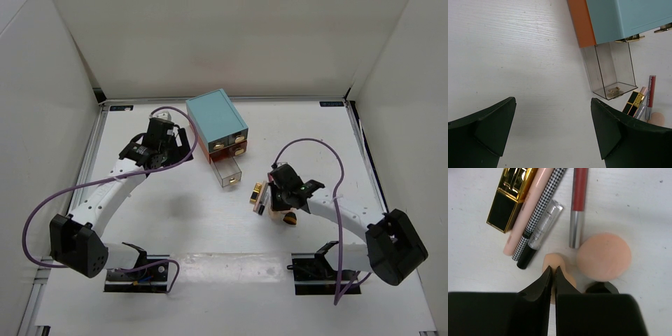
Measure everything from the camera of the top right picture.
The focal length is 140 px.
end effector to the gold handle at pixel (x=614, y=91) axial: 11.2 cm
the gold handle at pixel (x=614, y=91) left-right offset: 13.8 cm to the right
